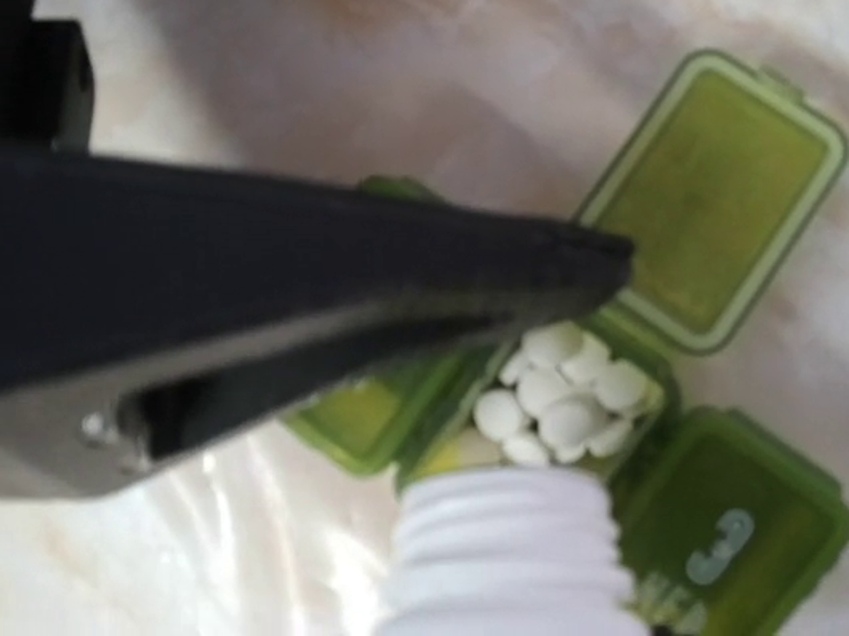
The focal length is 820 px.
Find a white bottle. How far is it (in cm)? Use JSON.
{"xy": [505, 548], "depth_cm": 8.2}
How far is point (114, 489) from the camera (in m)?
0.10
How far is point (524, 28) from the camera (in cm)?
14.4
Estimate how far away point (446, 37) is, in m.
0.15
